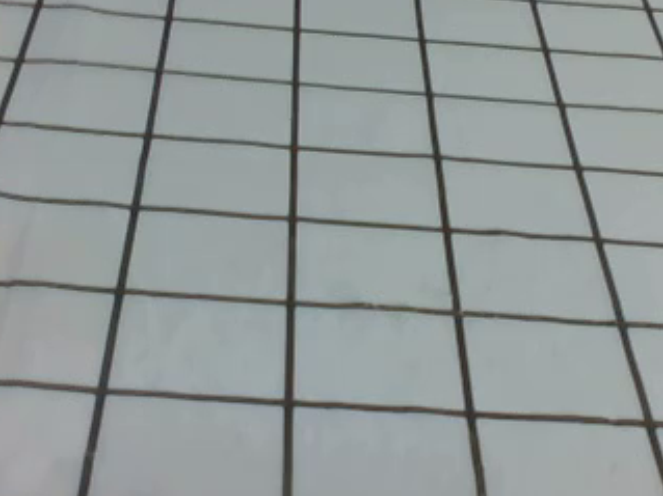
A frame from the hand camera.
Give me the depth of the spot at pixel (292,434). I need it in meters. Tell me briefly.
The range from the camera to the spot at pixel (292,434) is 0.326 m.
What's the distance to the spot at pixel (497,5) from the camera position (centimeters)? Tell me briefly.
Seen from the camera, the spot at pixel (497,5) lies at a depth of 52.6 cm.
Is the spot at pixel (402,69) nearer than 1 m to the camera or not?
yes
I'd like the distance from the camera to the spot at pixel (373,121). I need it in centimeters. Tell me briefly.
The spot at pixel (373,121) lies at roughly 44.9 cm from the camera.
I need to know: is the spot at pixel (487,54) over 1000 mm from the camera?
no
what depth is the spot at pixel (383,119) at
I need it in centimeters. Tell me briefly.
From the lens, the spot at pixel (383,119) is about 45.1 cm away.
